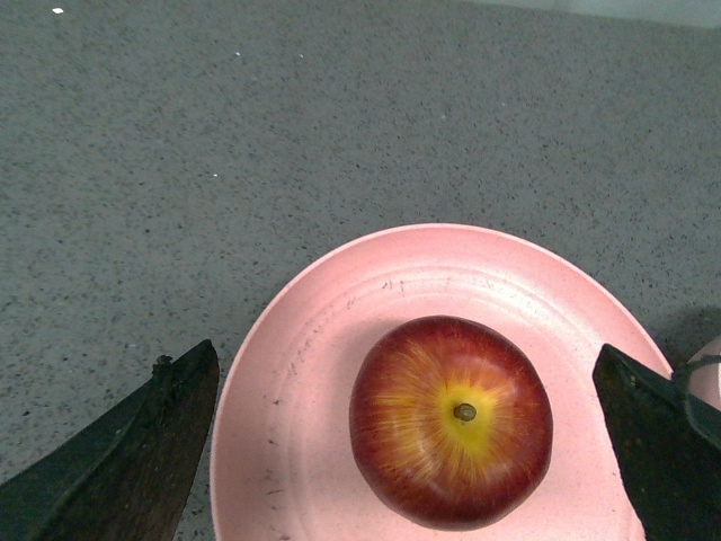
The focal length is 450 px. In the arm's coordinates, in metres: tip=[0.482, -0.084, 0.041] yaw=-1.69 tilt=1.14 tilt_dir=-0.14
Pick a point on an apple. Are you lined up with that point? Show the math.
Apple: pixel (451, 419)
Spot straight below the gripper: (373, 440)
Offset right in the image ~ 0.026 m
Offset up in the image ~ 0.005 m
Image right, in the arm's axes = (cos(yaw), sin(yaw)) = (cos(-1.69), sin(-1.69)) = (-0.119, -0.993)
Image up, in the arm's axes = (-sin(yaw), cos(yaw)) = (0.993, -0.119)
Move = offset right * image right + offset up * image up = 0.026 * (-0.119, -0.993) + 0.005 * (0.993, -0.119) = (0.002, -0.026) m
Target = tip + move = (0.482, -0.084) + (0.002, -0.026) = (0.484, -0.110) m
Distance to move = sqrt(0.002**2 + (-0.026)**2) = 0.026 m
Lined up (within 0.02 m)? 0.026 >= 0.02, so no
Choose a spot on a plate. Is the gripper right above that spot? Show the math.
Plate: pixel (314, 373)
Spot straight below the gripper: (373, 440)
Offset right in the image ~ -0.023 m
Offset up in the image ~ 0.045 m
Image right, in the arm's axes = (cos(yaw), sin(yaw)) = (cos(-1.69), sin(-1.69)) = (-0.119, -0.993)
Image up, in the arm's axes = (-sin(yaw), cos(yaw)) = (0.993, -0.119)
Move = offset right * image right + offset up * image up = -0.023 * (-0.119, -0.993) + 0.045 * (0.993, -0.119) = (0.047, 0.017) m
Target = tip + move = (0.482, -0.084) + (0.047, 0.017) = (0.529, -0.067) m
Distance to move = sqrt(0.047**2 + 0.017**2) = 0.050 m
Lined up (within 0.02 m)? 0.050 >= 0.02, so no
